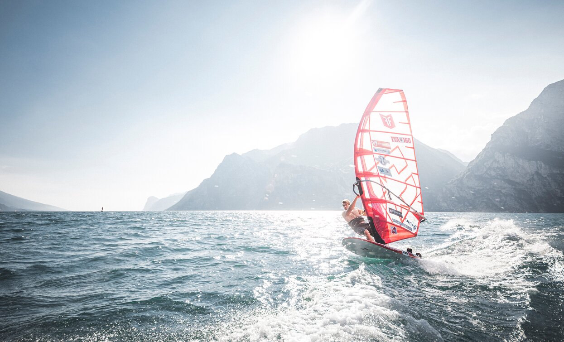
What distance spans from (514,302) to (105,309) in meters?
10.3

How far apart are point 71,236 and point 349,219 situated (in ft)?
69.9

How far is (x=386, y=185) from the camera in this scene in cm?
1016

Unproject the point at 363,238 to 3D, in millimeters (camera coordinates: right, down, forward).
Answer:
(4111, 3422, 10719)

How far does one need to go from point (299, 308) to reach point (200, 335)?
2427 millimetres

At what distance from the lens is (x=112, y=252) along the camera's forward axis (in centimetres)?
1132

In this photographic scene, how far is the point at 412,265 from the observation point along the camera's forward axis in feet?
30.0

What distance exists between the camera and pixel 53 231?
63.6 feet

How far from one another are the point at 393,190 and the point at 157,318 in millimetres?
10132

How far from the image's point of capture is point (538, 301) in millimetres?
5391

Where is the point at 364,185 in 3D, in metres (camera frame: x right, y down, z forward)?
(3.99, 0.72, 10.23)

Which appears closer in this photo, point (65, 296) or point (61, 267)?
point (65, 296)

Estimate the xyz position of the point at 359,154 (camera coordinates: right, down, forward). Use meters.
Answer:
(3.76, -0.81, 10.27)

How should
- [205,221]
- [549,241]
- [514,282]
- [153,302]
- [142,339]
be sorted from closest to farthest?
[142,339], [153,302], [514,282], [549,241], [205,221]

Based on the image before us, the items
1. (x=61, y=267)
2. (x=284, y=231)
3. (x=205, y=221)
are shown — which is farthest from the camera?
(x=205, y=221)

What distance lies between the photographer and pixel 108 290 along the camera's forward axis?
21.2ft

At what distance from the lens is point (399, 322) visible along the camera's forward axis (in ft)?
15.0

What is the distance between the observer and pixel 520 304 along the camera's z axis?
5.32 m

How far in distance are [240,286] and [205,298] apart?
1.34m

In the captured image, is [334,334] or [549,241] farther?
[549,241]

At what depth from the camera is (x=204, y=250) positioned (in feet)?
41.3

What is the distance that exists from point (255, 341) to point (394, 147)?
962 cm

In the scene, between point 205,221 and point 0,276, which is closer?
point 0,276
